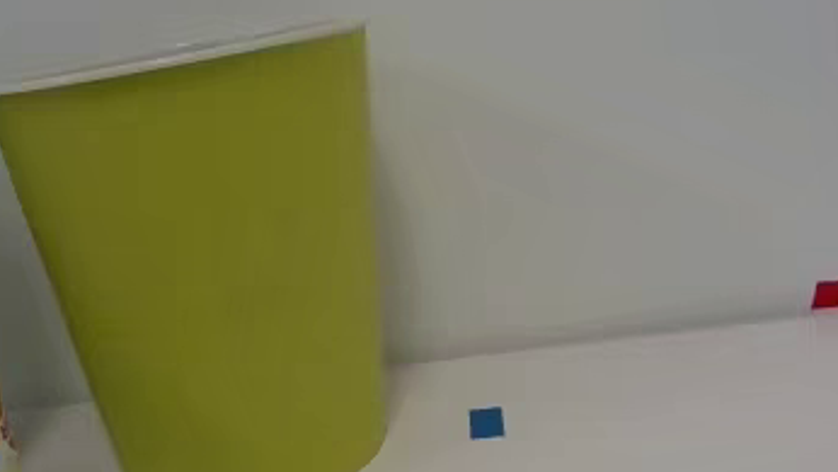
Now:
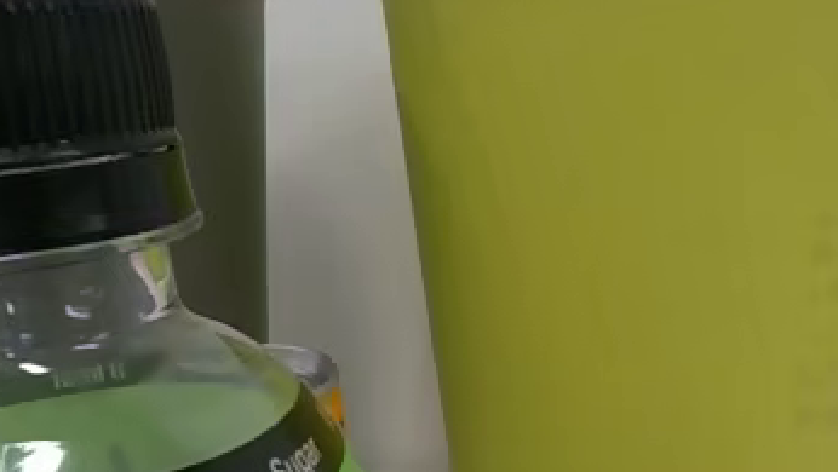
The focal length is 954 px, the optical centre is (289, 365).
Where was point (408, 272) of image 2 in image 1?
hidden
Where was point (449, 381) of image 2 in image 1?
[70, 330]
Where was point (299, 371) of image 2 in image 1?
out of view
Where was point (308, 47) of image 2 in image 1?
out of view
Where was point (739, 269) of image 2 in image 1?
[179, 251]
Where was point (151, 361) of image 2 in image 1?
out of view
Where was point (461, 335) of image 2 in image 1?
[65, 303]
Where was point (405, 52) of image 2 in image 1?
out of view
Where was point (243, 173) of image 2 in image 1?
out of view
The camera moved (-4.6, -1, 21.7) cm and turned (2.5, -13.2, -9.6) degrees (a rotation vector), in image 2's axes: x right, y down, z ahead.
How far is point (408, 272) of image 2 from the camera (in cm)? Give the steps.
In image 1: hidden, so can't triangulate
Estimated depth ≈ 45.9 cm
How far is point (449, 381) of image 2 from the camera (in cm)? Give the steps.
In image 1: (70, 330)
Lens distortion: small
Without the rotation = (70, 330) rotated by (-2.5, 13.2, 9.6) degrees = (298, 355)
Disparity in x = 298 - 449 = -151 px
Pixels from centre = 298 - 289 = 9 px
Depth = (focal length * move right - pixels from centre * move ahead) / disparity = (954 * (-4.6) - 9 * 21.7) / (-151) = (-4388.4 - 195.3) / (-151) = -4583.7 / (-151) = 30.4 cm
